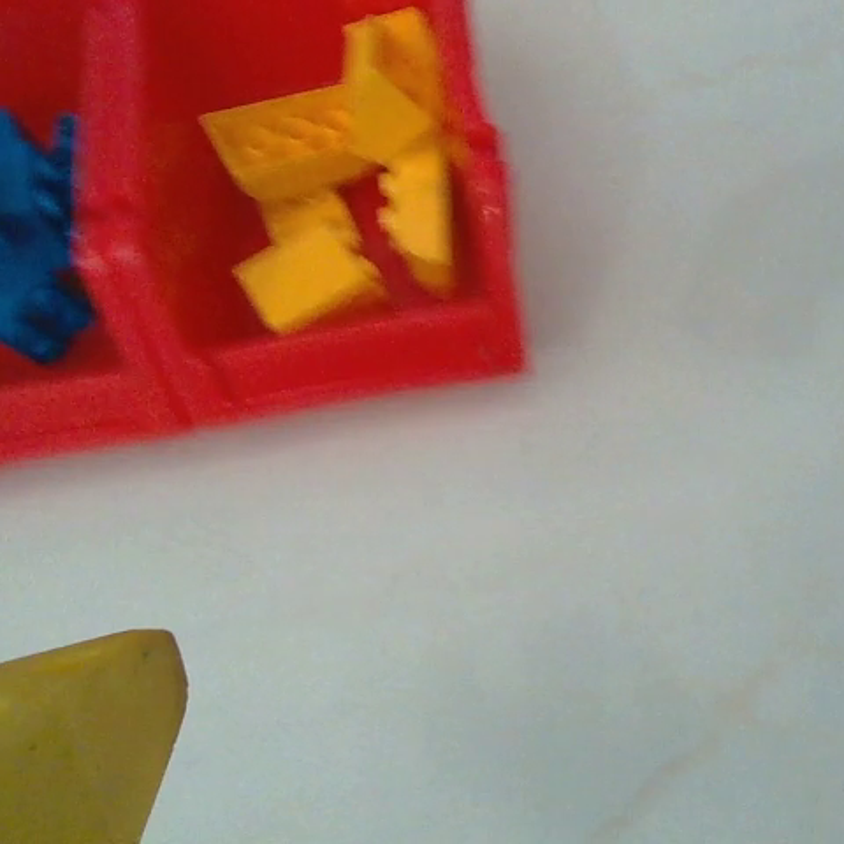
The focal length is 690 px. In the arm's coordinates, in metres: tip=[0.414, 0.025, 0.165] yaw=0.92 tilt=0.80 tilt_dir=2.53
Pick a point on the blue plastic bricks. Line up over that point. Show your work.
Blue plastic bricks: at (11, 238)
Spot straight below the gripper: (544, 663)
Offset right in the picture ≈ -0.185 m
Offset up in the picture ≈ 0.141 m
Picture right, in the arm's axes = (cos(yaw), sin(yaw)) = (cos(0.92), sin(0.92)) = (0.606, 0.796)
Picture up, in the arm's axes = (-sin(yaw), cos(yaw)) = (-0.796, 0.606)
Move = offset right × picture right + offset up × picture up = -0.185 × (0.606, 0.796) + 0.141 × (-0.796, 0.606) = (-0.224, -0.062) m
New position = tip + move = (0.414, 0.025) + (-0.224, -0.062) = (0.190, -0.037) m
Distance to move = √((-0.224)² + (-0.062)²) = 0.232 m
Lined up before moving (within 0.02 m)? 0.232 ≥ 0.02, so no
